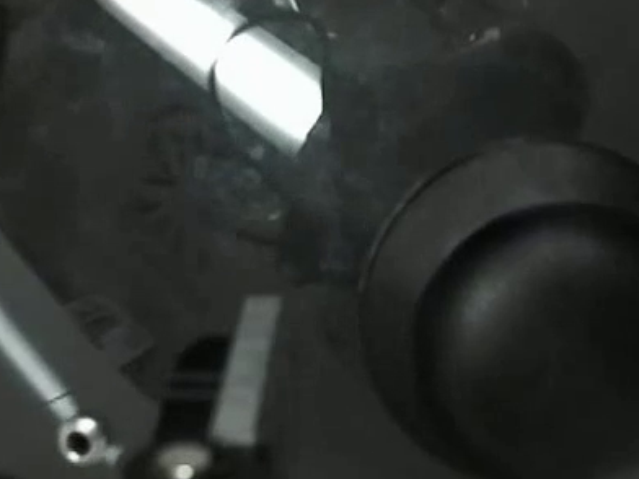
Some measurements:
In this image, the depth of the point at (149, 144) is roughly 8.7 in.
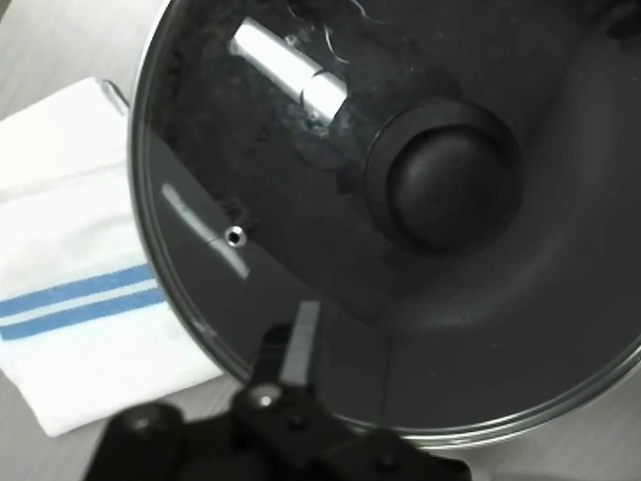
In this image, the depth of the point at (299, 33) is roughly 10.6 in.
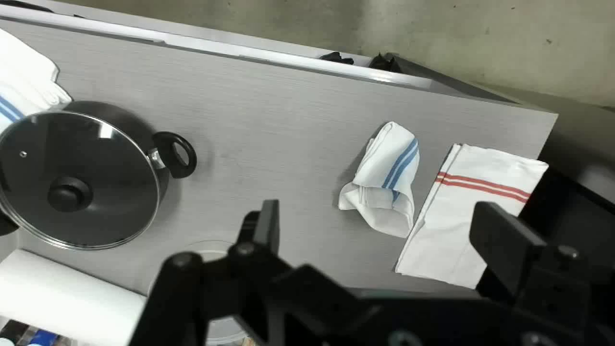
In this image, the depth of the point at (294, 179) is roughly 27.5 in.
